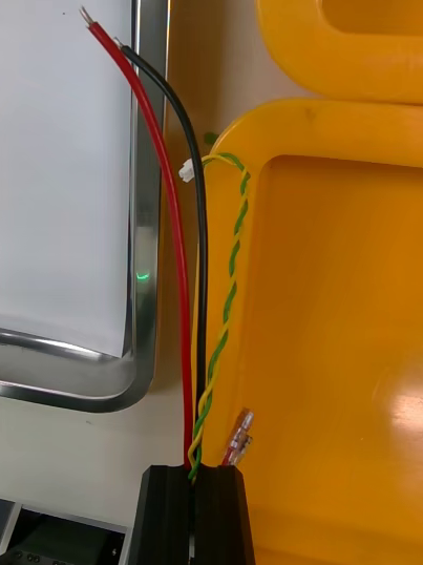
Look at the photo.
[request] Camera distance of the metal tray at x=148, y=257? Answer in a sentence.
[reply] Measured from the camera, the metal tray at x=148, y=257 is 18.6 centimetres away.
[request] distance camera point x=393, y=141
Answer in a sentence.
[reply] Along the camera's viewing axis, point x=393, y=141 is 11.1 centimetres out.
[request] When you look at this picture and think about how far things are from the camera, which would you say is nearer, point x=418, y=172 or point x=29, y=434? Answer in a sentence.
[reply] Comparing point x=418, y=172 and point x=29, y=434, the smaller distance from the camera belongs to point x=418, y=172.
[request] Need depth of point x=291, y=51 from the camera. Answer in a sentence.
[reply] Along the camera's viewing axis, point x=291, y=51 is 10.6 centimetres out.
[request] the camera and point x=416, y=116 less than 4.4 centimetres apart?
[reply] Nope.
